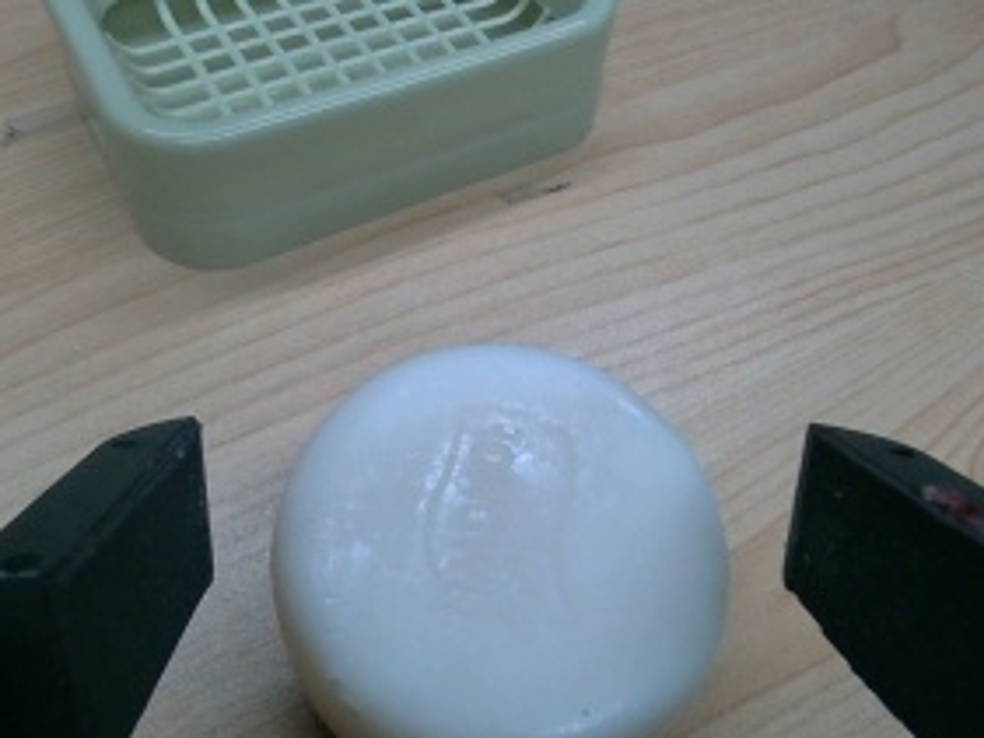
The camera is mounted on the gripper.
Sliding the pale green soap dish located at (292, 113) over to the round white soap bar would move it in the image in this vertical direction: down.
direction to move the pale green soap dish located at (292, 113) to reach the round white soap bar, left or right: right
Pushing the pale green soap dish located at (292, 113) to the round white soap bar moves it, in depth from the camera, closer
